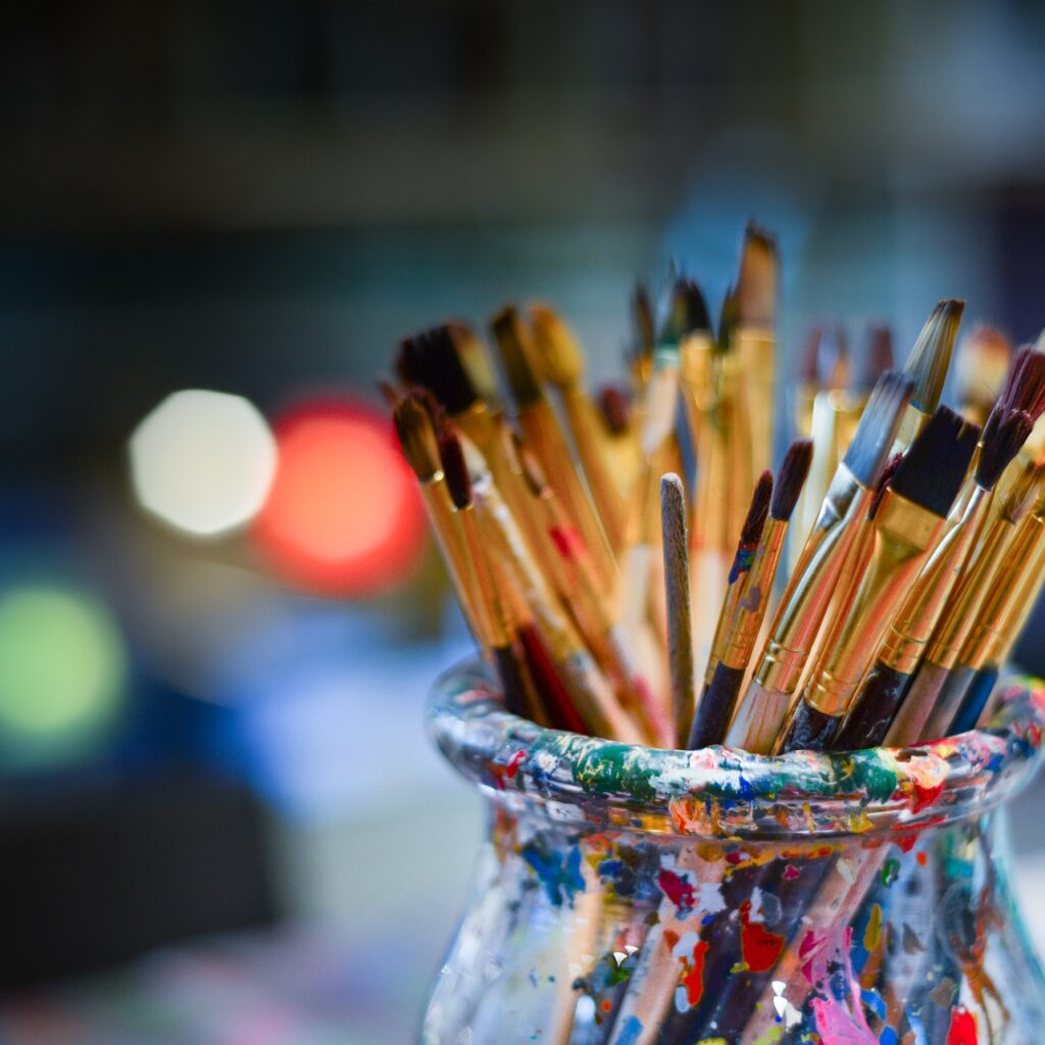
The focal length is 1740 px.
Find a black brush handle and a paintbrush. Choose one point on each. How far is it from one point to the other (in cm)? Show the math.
Black brush handle: pixel (873, 708), depth ≈ 28.9 cm
Paintbrush: pixel (827, 553), depth ≈ 28.3 cm
Difference in the image plane ≈ 2.8 cm
Depth difference = 28.9 - 28.3 = 0.6 cm
Total distance = √(difference in the image plane² + depth difference²) = √(2.8² + 0.6²) = 2.9 cm
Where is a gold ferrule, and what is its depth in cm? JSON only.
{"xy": [873, 600], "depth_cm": 27.7}
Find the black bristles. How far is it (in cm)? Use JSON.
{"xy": [878, 428], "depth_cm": 27.1}
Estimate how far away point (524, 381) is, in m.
0.350
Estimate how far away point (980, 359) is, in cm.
34.7
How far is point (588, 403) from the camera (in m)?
0.370
